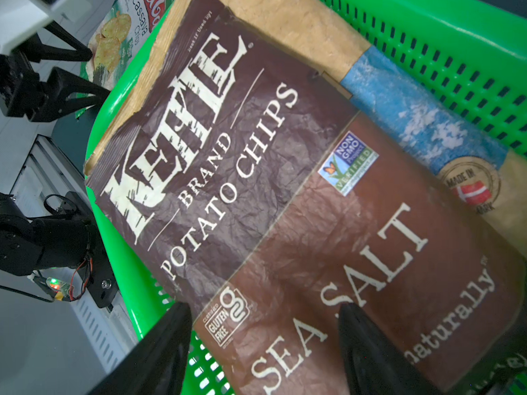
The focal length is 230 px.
State which way the basket @ 490,59 must move sideways for it to be horizontally centred in the photo.
Answer: left
The basket @ 490,59 stays where it is. Does the Kettle bag @ 226,200 need to be moved left or right to reach it?
Answer: right
Hey, can you tell whether the tan bag @ 290,21 is left or right of the gripper in this picture?
Answer: right
If the camera-carrying gripper advances 7 cm, do the fingertips stop short of the point even with the tan bag @ 290,21? Return a boolean.
Answer: True
In the displayed image, does the Kettle bag @ 226,200 lie down or up relative to the tan bag @ 290,21?
Answer: down
In the image, is the Kettle bag @ 226,200 up or down from the basket @ 490,59?
Answer: down
Would the gripper fingertips undershoot the basket @ 490,59 given a forward move of 15 cm? Return a boolean.
Answer: False
